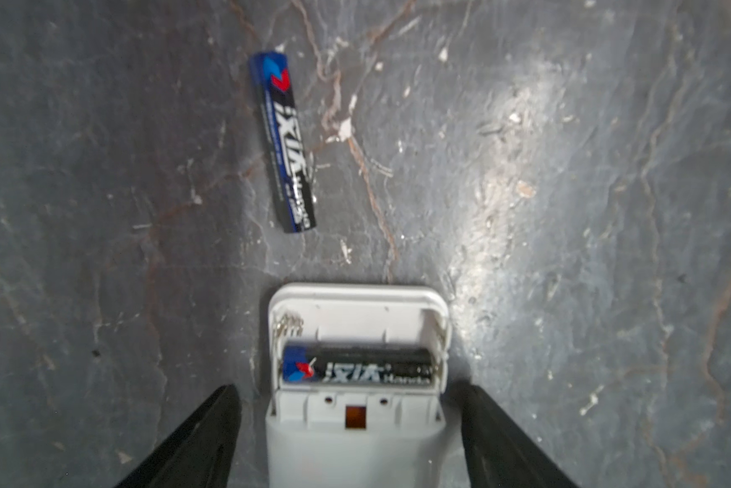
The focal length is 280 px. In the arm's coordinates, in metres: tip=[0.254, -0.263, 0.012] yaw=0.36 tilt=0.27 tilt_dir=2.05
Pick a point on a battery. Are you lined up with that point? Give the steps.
Battery: pixel (268, 64)
Going straight down, the gripper lands at: (344, 406)
Gap right in the picture: about -0.018 m
Gap up in the picture: about 0.094 m
Picture right, in the arm's axes = (cos(yaw), sin(yaw)) = (cos(0.36), sin(0.36)) = (0.936, 0.352)
Picture up, in the arm's axes = (-sin(yaw), cos(yaw)) = (-0.352, 0.936)
Move = gap right * picture right + gap up * picture up = -0.018 * (0.936, 0.352) + 0.094 * (-0.352, 0.936) = (-0.050, 0.082) m
Target = tip + move = (0.254, -0.263) + (-0.050, 0.082) = (0.204, -0.181) m
Length of the move = sqrt((-0.050)^2 + 0.082^2) = 0.096 m
Lined up (within 0.02 m)? 0.096 >= 0.02, so no
